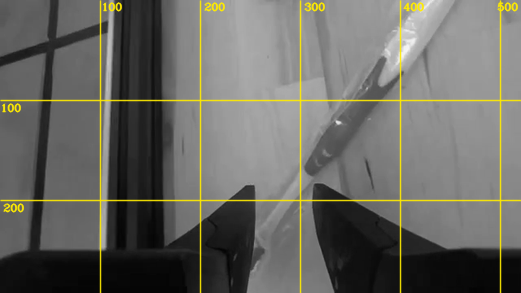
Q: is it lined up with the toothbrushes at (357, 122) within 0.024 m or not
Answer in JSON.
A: {"result": false}
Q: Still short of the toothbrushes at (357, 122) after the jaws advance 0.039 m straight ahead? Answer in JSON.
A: {"result": false}
